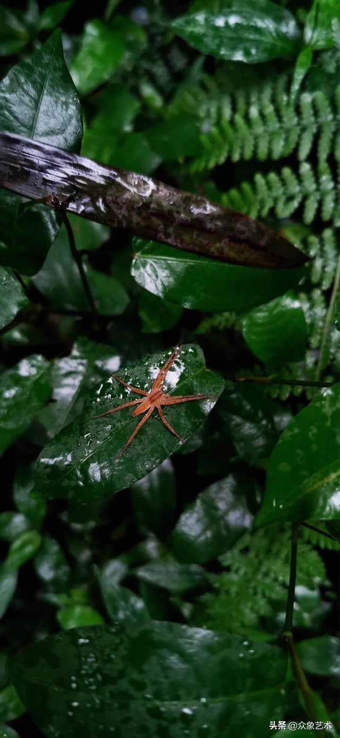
1. am i right that the spot at pixel (62, 262) is further from camera than the spot at pixel (158, 433)
Answer yes or no.
yes
2. Is the spot at pixel (278, 21) set back farther from the camera than the spider near (153, 399)? Answer yes or no.
yes
3. The spot at pixel (51, 176) closer than 15cm to the lens? Answer yes or no.
no
